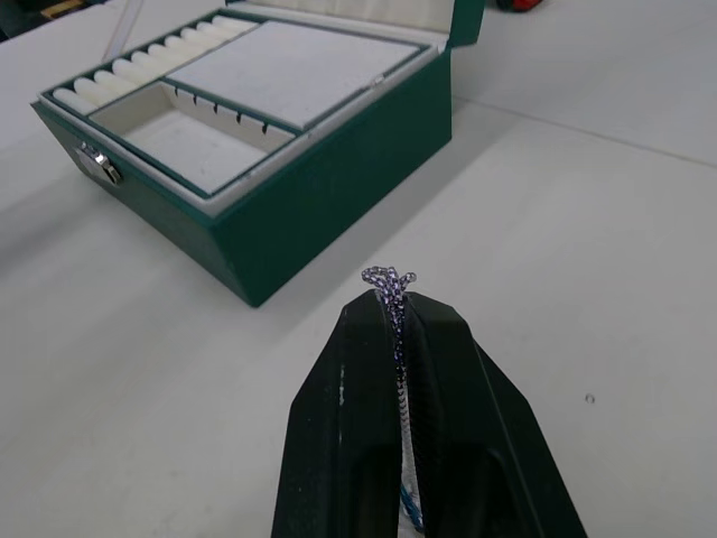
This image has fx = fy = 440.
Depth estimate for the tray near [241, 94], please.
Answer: 25.5 centimetres
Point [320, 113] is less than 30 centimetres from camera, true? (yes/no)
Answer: Yes
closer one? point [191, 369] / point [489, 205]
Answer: Point [191, 369]
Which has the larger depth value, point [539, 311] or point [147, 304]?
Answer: Point [147, 304]
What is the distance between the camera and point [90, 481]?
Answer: 17.0 centimetres
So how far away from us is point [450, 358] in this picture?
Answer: 7.0 centimetres
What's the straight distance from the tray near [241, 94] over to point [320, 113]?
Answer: 7.6 centimetres
